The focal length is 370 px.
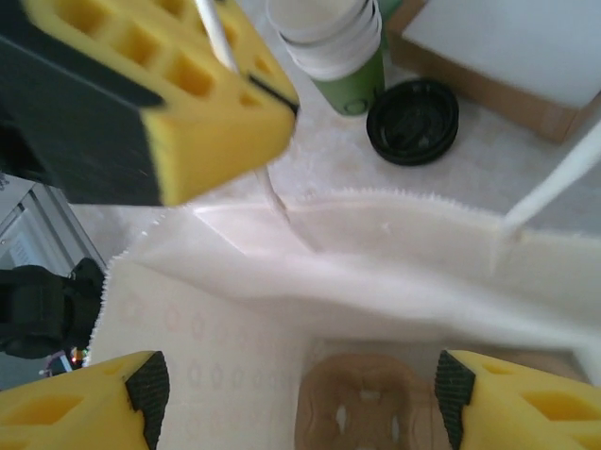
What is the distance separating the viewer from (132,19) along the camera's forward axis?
8.1 cm

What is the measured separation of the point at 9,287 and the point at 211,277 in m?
0.304

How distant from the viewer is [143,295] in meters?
0.162

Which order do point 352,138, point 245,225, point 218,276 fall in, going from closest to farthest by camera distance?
point 245,225 < point 218,276 < point 352,138

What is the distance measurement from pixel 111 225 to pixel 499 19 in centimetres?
54.6

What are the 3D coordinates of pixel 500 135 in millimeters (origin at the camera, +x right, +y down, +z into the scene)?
(200, -90, 370)

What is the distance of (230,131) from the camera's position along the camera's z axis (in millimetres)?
88

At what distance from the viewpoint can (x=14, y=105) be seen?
0.077 m

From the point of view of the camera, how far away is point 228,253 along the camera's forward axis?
16.6 cm

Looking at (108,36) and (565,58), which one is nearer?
(108,36)

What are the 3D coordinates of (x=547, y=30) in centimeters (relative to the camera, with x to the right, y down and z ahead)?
(23.7, -18.7, 35.5)

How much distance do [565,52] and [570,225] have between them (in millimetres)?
161

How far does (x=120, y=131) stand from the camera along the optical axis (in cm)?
7.9

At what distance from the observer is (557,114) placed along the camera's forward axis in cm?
31.3

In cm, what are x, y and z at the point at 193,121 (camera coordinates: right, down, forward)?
(-2.3, -2.2, 8.0)

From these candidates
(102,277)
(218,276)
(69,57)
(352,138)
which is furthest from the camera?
(102,277)

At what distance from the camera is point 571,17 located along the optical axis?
1.147ft

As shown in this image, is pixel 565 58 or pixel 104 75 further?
pixel 565 58

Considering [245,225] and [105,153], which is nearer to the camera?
[105,153]

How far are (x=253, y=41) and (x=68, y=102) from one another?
0.050m

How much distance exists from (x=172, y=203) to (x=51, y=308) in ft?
1.220

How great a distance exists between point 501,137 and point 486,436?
0.365 metres

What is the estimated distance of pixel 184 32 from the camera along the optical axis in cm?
8.7
